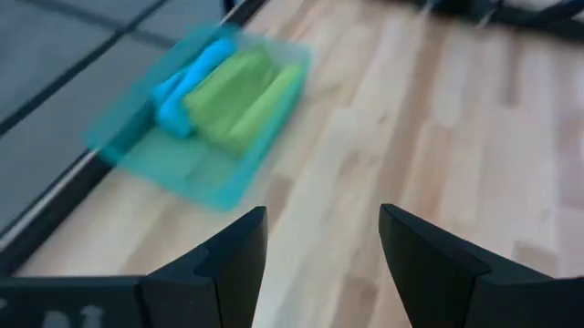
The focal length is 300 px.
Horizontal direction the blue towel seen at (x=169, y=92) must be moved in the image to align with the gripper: right.
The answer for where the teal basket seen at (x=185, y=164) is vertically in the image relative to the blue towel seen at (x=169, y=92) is down.
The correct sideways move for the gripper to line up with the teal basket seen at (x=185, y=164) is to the left.
